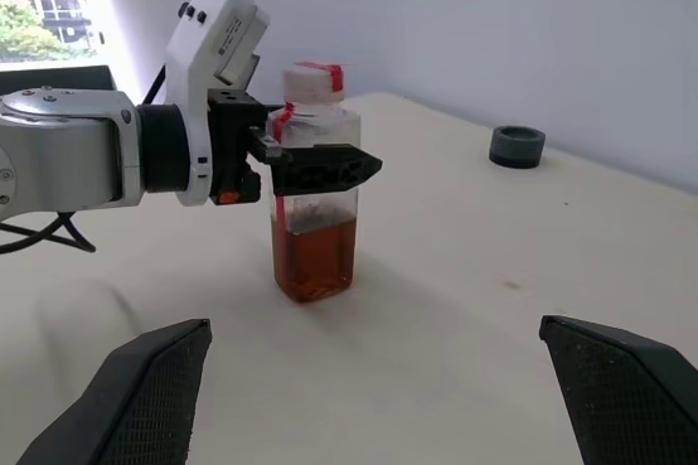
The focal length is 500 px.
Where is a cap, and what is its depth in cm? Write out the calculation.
Pixel: (310, 82)
Endpoints: (284, 83), (343, 83)
Size in the image = 343 − 284 = 59 px
Physical size ≈ 3.6 cm
Depth = focal length × physical size / size in the image = 500 × 3.6 / 59 = 30.5 cm
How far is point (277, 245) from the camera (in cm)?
35.5
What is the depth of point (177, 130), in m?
0.28
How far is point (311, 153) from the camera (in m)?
0.29
